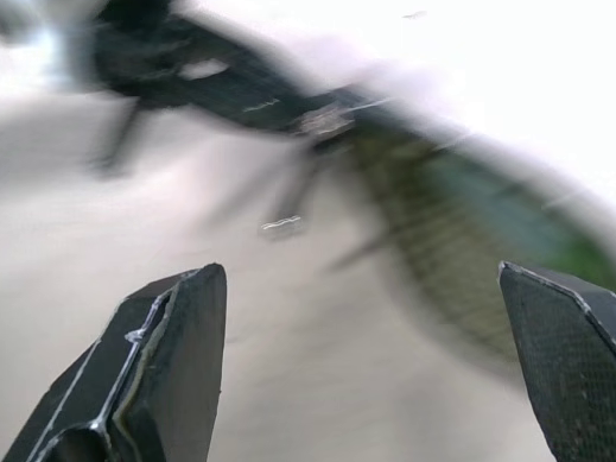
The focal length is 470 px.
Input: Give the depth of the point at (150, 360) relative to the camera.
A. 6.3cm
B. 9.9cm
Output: A.
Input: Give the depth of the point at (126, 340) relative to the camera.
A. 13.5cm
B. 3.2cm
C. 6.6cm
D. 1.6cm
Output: C.
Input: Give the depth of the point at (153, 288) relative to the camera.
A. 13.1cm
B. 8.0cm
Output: B.
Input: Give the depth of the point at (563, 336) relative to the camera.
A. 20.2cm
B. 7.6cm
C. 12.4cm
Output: B.
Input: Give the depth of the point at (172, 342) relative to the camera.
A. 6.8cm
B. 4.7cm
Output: A.
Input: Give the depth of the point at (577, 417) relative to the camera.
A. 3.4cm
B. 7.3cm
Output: B.
